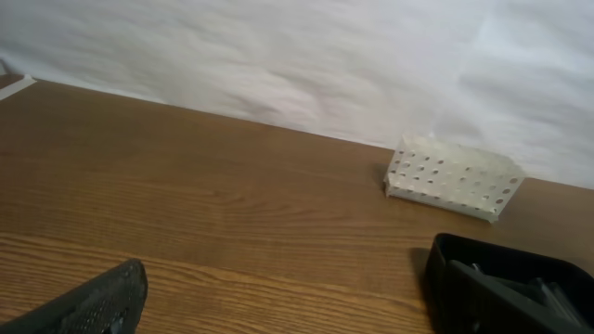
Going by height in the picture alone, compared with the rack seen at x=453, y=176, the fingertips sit lower.
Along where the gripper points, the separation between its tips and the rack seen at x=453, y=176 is 13.9 inches.
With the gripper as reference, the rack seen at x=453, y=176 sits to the right.
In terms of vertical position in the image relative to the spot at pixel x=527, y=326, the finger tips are further up.
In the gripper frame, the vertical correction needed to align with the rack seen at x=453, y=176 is 5.7 inches down.
